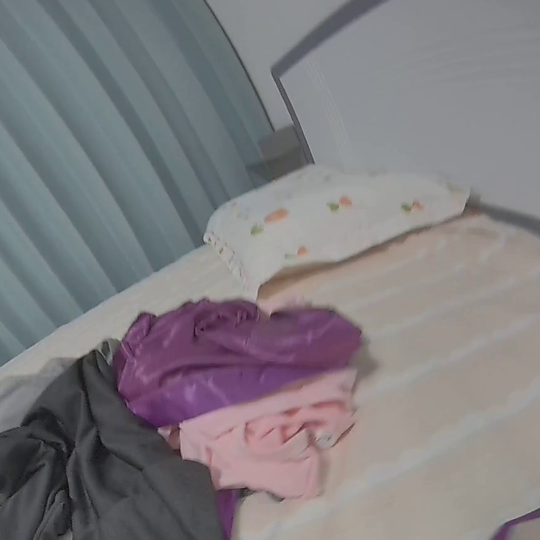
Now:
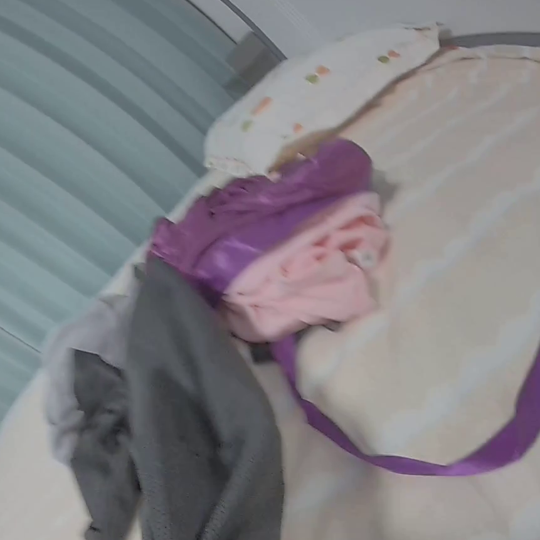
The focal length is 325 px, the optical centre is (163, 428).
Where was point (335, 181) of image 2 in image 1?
[321, 359]
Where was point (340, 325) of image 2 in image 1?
[284, 499]
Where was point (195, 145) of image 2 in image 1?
[200, 211]
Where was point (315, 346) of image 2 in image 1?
[255, 509]
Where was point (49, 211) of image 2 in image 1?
[41, 226]
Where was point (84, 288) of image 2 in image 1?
[51, 312]
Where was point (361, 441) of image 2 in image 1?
out of view
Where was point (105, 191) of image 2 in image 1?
[100, 226]
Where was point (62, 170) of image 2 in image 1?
[67, 191]
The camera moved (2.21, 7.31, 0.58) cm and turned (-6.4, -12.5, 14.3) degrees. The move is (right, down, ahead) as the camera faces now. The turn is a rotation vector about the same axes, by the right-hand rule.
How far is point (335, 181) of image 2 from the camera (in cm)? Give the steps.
Match in image 1: (321, 359)
Lens distortion: too large to triangulate
Depth ~ 19.7 cm
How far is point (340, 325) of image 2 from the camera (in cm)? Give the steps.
Match in image 1: (284, 499)
Lens distortion: too large to triangulate
Depth ~ 21.3 cm
